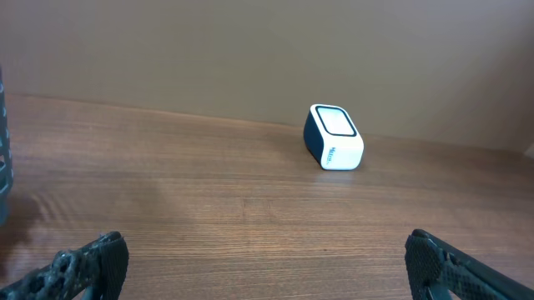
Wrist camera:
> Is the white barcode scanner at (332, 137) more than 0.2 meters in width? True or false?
false
